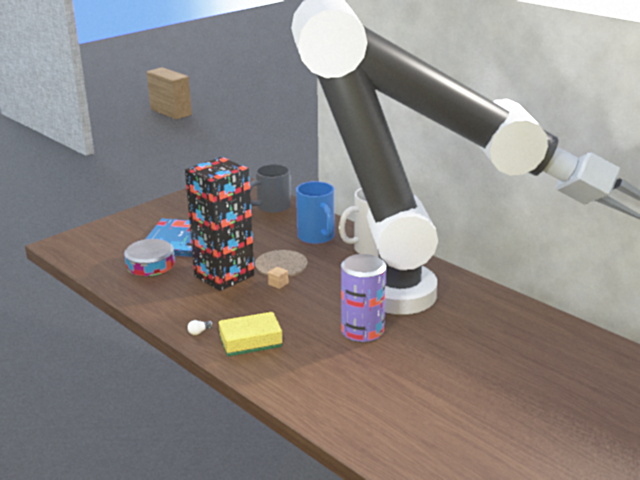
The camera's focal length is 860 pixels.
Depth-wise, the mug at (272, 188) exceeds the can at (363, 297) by 0.43 m.
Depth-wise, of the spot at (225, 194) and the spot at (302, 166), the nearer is the spot at (225, 194).
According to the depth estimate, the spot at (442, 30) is 1.72 m from the camera.
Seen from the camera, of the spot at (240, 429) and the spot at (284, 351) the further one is the spot at (240, 429).
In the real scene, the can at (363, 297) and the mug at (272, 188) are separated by 0.49 m, point to point.
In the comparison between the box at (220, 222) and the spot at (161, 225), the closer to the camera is the box at (220, 222).
